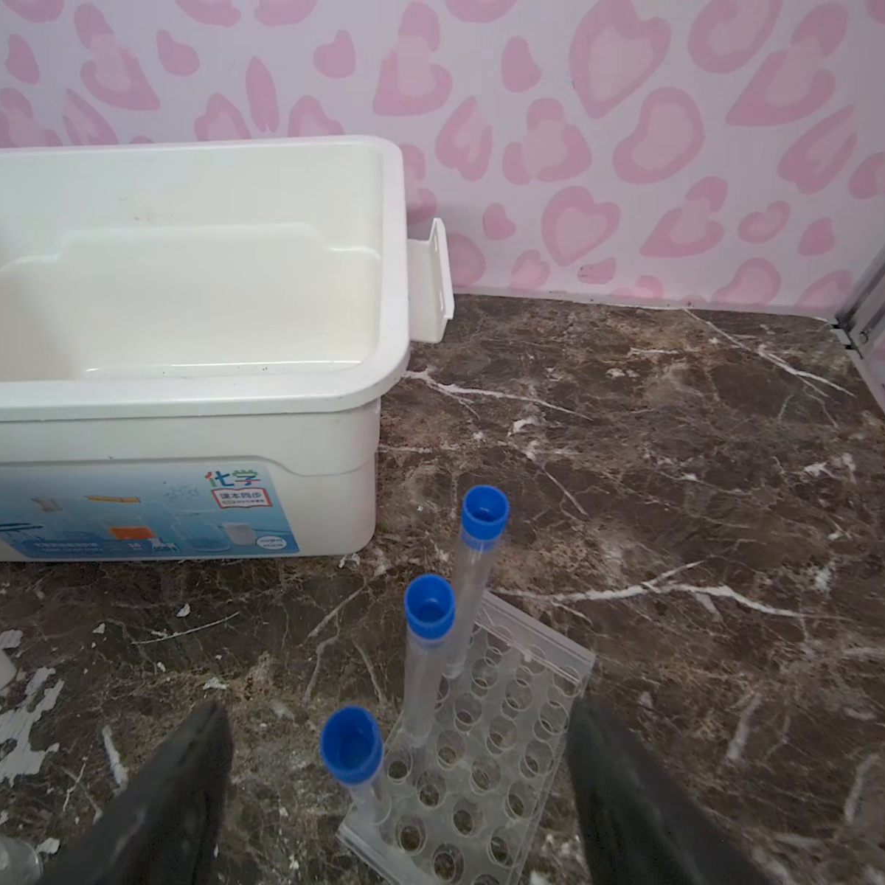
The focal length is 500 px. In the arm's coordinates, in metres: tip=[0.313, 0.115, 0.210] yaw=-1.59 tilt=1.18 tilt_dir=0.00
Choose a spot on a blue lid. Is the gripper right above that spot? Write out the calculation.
Blue lid: pixel (352, 745)
Going straight down, the gripper lands at: (409, 835)
Error right in the picture ≈ -0.012 m
Error up in the picture ≈ 0.005 m
Picture right, in the arm's axes = (cos(yaw), sin(yaw)) = (cos(-1.59), sin(-1.59)) = (-0.019, -1.000)
Picture up, in the arm's axes = (-sin(yaw), cos(yaw)) = (1.000, -0.019)
Move = error right × picture right + error up × picture up = -0.012 × (-0.019, -1.000) + 0.005 × (1.000, -0.019) = (0.005, 0.012) m
New position = tip + move = (0.313, 0.115) + (0.005, 0.012) = (0.318, 0.127) m
Distance to move = √(0.005² + 0.012²) = 0.013 m
Lined up (within 0.02 m)? 0.013 < 0.02, so yes
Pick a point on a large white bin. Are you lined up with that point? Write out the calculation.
Large white bin: pixel (126, 330)
Going straight down, the gripper lands at: (409, 835)
Error right in the picture ≈ -0.234 m
Error up in the picture ≈ 0.326 m
Picture right, in the arm's axes = (cos(yaw), sin(yaw)) = (cos(-1.59), sin(-1.59)) = (-0.019, -1.000)
Picture up, in the arm's axes = (-sin(yaw), cos(yaw)) = (1.000, -0.019)
Move = error right × picture right + error up × picture up = -0.234 × (-0.019, -1.000) + 0.326 × (1.000, -0.019) = (0.330, 0.228) m
New position = tip + move = (0.313, 0.115) + (0.330, 0.228) = (0.643, 0.343) m
Distance to move = √(0.330² + 0.228²) = 0.401 m
Lined up (within 0.02 m)? 0.401 ≥ 0.02, so no
